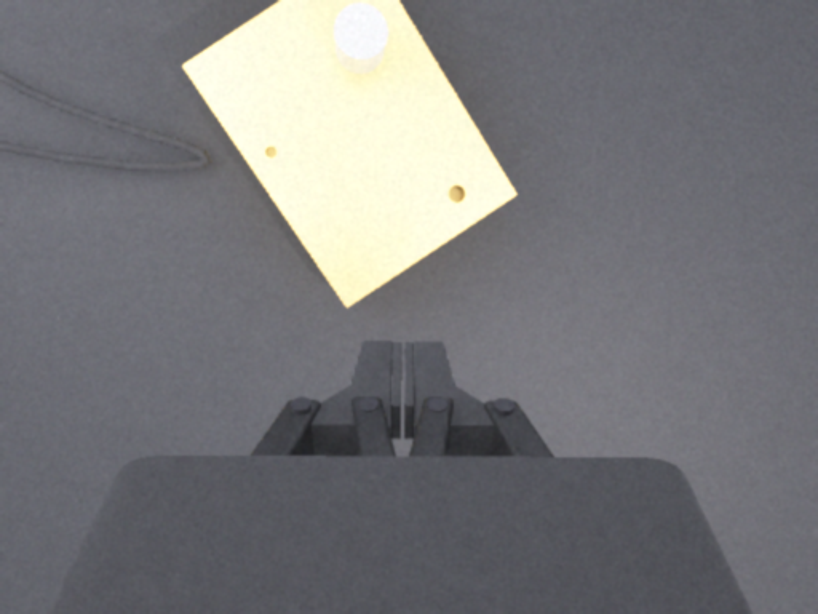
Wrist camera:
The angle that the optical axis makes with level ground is 81 degrees.
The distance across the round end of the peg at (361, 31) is 2.4 centimeters.
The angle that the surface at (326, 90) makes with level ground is 0 degrees.
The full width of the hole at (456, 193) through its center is 0.9 centimeters.
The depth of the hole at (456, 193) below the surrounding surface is 1.5 centimeters.
